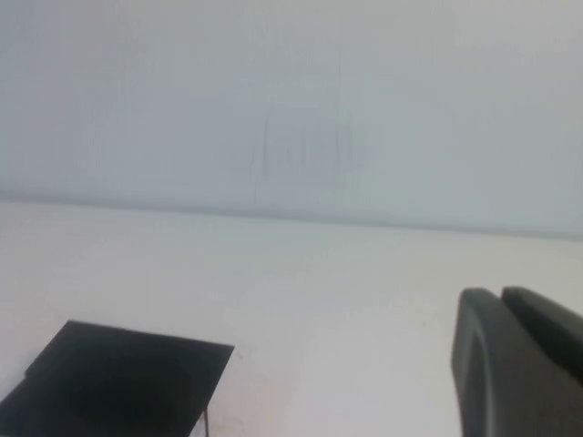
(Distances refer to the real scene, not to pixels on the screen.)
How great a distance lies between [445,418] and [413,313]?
0.155m

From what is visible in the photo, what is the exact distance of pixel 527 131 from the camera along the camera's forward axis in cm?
69.8

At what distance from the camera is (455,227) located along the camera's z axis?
78.2cm

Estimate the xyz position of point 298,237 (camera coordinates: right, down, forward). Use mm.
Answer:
(12, 10, 780)

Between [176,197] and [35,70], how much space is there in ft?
0.810

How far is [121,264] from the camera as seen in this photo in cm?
71.0

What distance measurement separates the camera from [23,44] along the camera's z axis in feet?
2.362

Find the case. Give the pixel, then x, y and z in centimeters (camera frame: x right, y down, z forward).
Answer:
[118, 377], at (-14.2, 12.2, 46.2)

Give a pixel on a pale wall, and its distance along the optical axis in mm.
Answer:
(291, 109), 721 mm

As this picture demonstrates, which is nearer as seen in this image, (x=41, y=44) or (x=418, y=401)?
(x=418, y=401)

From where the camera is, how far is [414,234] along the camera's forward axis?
0.783 metres

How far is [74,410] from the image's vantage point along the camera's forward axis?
1.434 ft

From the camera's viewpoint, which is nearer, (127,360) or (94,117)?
(127,360)

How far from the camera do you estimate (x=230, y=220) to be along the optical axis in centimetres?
83.0

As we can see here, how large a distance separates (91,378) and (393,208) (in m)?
0.469

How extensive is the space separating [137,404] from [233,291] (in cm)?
23.2

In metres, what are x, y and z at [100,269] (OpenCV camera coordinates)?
(-0.238, 0.049, 0.700)

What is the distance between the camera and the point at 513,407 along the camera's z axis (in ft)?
0.229

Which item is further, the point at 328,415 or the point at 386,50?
the point at 386,50
